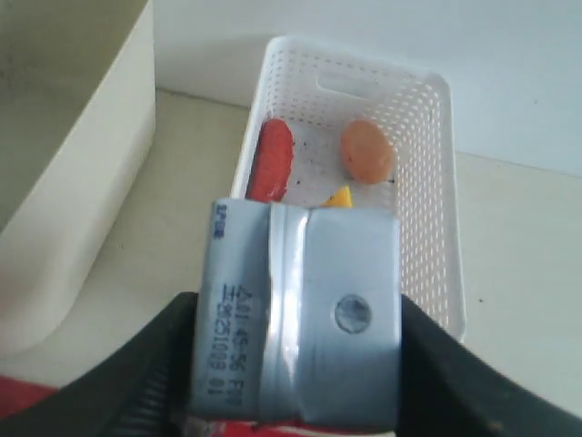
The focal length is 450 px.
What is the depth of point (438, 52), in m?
0.335
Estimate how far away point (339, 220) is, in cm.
9.7
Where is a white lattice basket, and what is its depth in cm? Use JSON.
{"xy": [316, 86], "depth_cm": 37.4}
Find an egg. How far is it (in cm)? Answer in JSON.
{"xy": [368, 157], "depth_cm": 37.2}
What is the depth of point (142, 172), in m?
0.369
